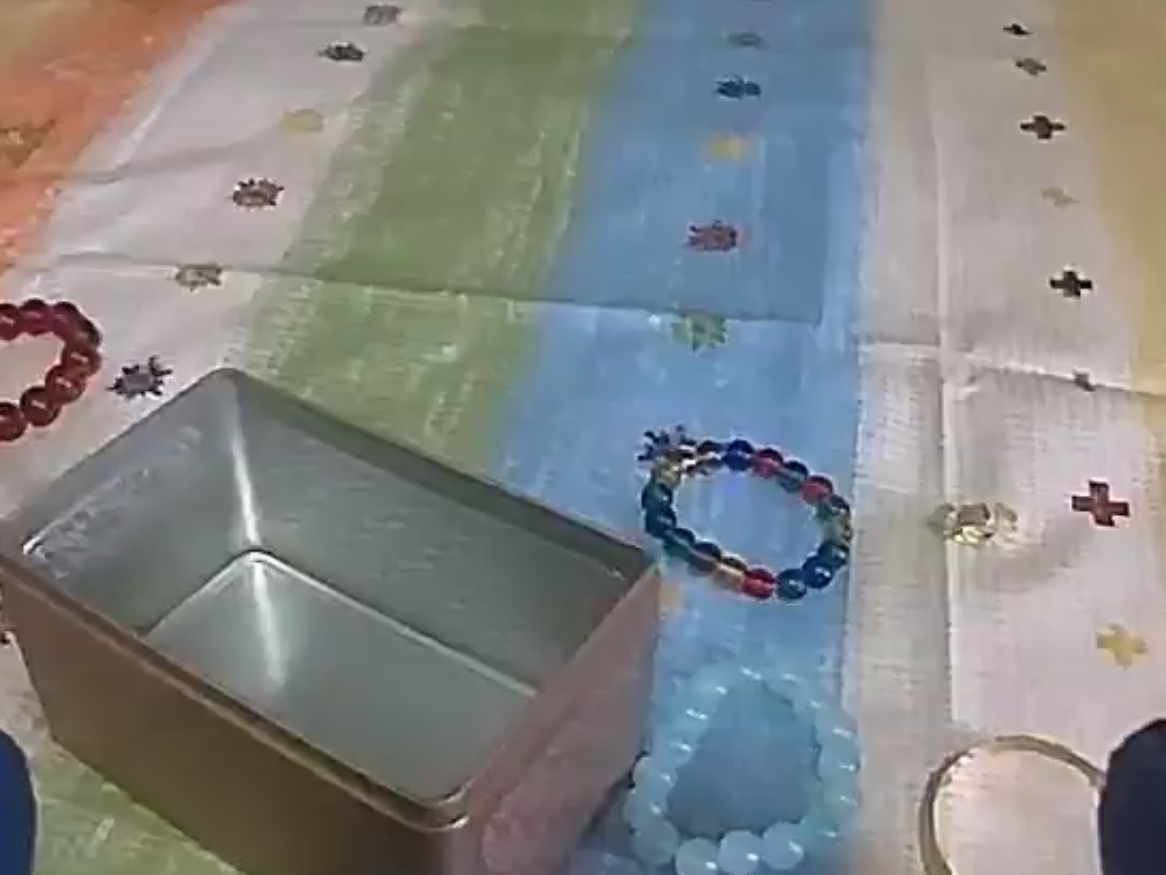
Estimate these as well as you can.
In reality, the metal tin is 11.4 centimetres wide.
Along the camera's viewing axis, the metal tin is 35.9 centimetres out.
